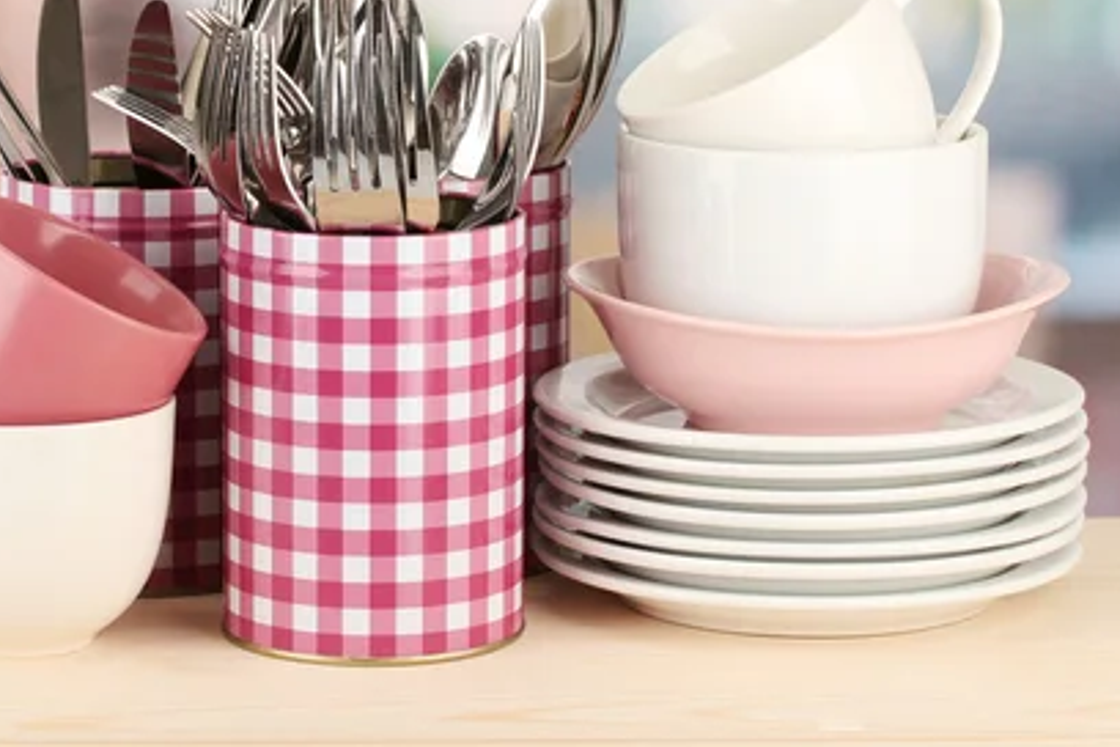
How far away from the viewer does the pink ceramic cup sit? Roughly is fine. about 1.2m
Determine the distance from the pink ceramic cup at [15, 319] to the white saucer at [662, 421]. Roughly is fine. about 0.3m
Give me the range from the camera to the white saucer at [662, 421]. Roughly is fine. about 1.4m
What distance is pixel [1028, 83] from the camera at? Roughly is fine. about 1.5m
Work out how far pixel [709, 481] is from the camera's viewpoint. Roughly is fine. about 1.3m
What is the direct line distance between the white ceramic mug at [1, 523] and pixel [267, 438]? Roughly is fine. about 0.1m
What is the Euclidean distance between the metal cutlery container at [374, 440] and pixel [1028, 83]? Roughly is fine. about 0.4m
